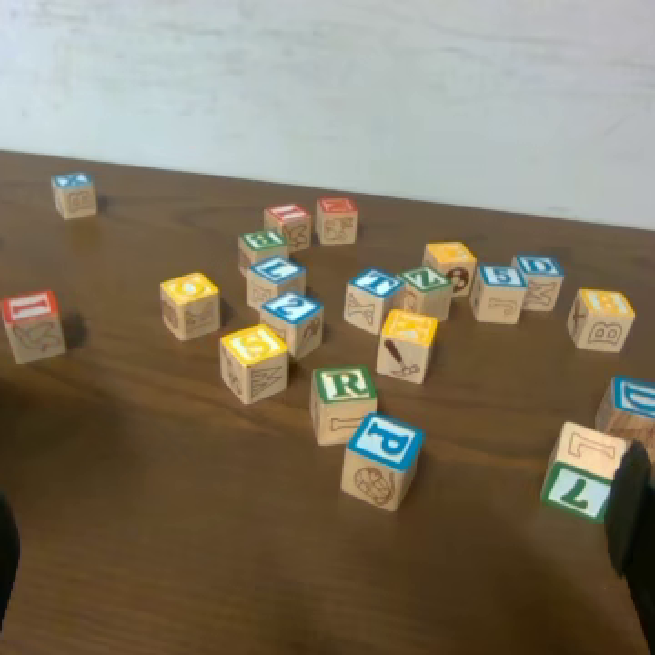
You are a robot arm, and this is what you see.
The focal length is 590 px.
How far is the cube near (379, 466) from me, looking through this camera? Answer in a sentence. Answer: Measured from the camera, the cube near (379, 466) is 272 mm away.
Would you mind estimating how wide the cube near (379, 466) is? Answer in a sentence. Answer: A gripper closing on the cube near (379, 466) needs an opening of about 32 mm.
